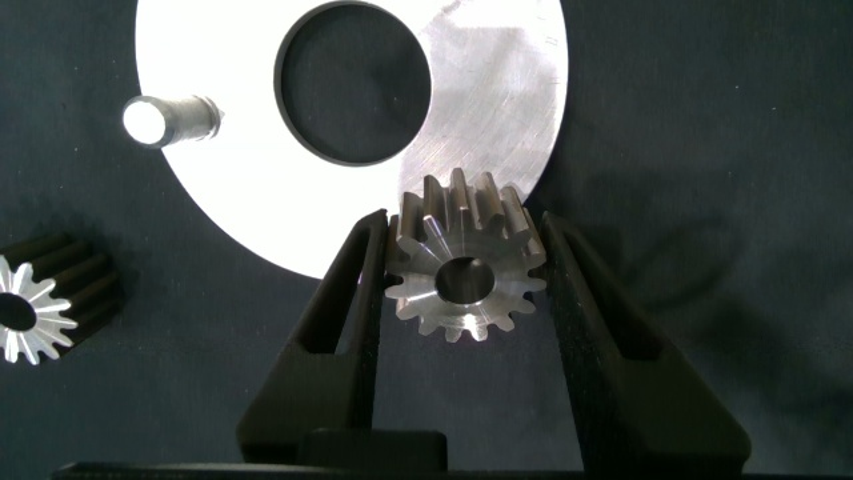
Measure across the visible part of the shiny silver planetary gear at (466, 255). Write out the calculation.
Actual size: about 3.9 cm
Edge pixels: (389, 255), (544, 255)
Apparent size = 544 - 389 = 155 px
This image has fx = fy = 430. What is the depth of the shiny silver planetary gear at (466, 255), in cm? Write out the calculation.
Distance from the camera = focal length * actual size / apparent size = 430 * 3.9 / 155 = 10.8 cm
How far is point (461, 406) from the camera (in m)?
0.184
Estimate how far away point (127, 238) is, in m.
0.160
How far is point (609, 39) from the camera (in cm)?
13.6
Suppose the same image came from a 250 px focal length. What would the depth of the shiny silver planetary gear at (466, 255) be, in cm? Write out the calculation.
Distance from the camera = focal length * actual size / apparent size = 250 * 3.9 / 155 = 6.3 cm
